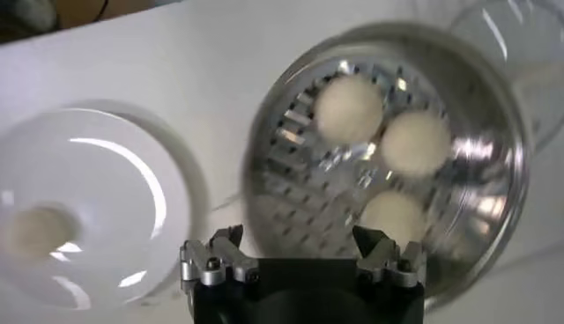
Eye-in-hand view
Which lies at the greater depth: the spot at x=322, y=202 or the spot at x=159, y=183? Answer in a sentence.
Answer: Out of the spot at x=322, y=202 and the spot at x=159, y=183, the one further from the camera is the spot at x=159, y=183.
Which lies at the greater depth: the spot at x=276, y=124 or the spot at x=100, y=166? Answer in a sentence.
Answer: Out of the spot at x=276, y=124 and the spot at x=100, y=166, the one further from the camera is the spot at x=100, y=166.
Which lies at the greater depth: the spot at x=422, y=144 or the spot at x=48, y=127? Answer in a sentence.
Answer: Out of the spot at x=422, y=144 and the spot at x=48, y=127, the one further from the camera is the spot at x=48, y=127.
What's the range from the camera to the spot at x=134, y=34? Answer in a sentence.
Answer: The camera sees the spot at x=134, y=34 at a depth of 437 millimeters.
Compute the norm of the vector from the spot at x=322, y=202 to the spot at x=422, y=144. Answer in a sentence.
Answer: The distance separating the spot at x=322, y=202 and the spot at x=422, y=144 is roughly 132 millimeters.
